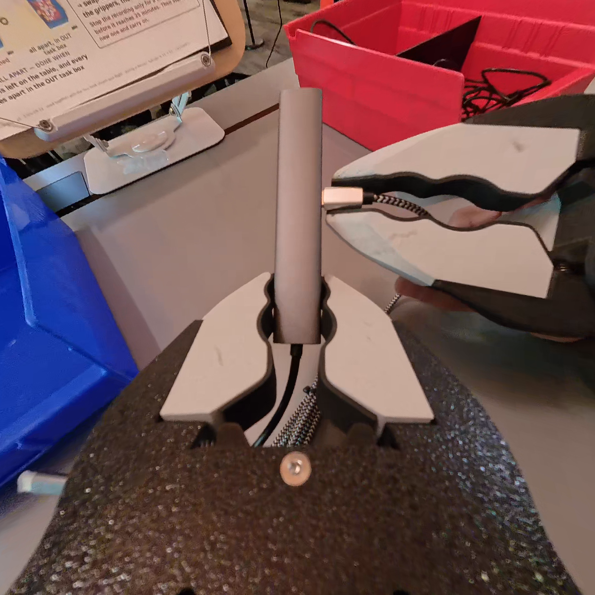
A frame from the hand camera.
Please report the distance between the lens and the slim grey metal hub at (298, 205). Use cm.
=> Somewhere near 11.4 centimetres.
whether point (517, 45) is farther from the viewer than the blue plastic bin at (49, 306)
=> yes
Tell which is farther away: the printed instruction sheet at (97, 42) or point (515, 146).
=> I'd go with the printed instruction sheet at (97, 42).
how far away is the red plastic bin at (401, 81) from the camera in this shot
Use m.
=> The depth is 0.233 metres.
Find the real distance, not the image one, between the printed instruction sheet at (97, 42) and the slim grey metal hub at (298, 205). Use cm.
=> roughly 34.3 centimetres
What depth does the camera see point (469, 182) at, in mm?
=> Its depth is about 104 millimetres.
